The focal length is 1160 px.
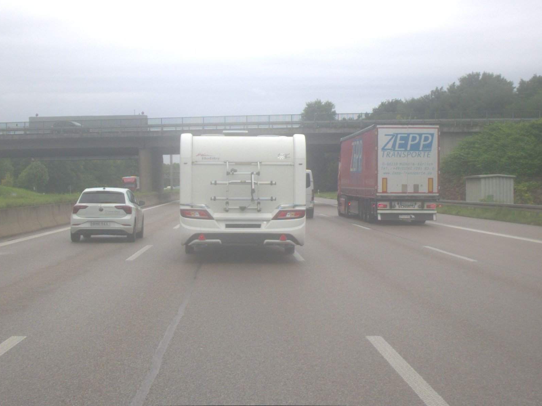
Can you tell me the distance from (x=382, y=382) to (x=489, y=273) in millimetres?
11906

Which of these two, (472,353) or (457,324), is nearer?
(472,353)

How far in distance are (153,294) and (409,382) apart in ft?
24.4

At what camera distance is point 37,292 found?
1633 cm

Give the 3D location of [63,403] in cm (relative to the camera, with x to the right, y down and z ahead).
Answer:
(-145, 139, 808)

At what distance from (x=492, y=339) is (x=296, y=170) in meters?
9.73

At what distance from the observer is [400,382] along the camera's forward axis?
918 cm

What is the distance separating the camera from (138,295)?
16.1 m

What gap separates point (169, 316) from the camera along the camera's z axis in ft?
43.8

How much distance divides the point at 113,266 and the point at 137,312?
7976 millimetres

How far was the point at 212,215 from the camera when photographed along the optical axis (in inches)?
827

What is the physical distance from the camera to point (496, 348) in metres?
10.9

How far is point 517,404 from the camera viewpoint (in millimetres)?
8237

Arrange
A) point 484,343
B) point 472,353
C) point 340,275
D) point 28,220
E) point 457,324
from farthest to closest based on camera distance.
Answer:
point 28,220
point 340,275
point 457,324
point 484,343
point 472,353

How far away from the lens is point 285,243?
21101 mm

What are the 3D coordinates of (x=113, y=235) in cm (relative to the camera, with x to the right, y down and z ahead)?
(-389, 80, 2872)

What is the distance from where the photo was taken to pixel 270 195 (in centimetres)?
2106

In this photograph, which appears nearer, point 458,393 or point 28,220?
point 458,393

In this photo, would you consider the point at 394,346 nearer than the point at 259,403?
No

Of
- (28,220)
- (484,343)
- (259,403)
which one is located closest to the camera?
(259,403)

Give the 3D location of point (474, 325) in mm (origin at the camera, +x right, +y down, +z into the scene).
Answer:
(2285, 1364, 13063)

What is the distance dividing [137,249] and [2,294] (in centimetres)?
1136

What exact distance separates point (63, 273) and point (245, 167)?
387 cm
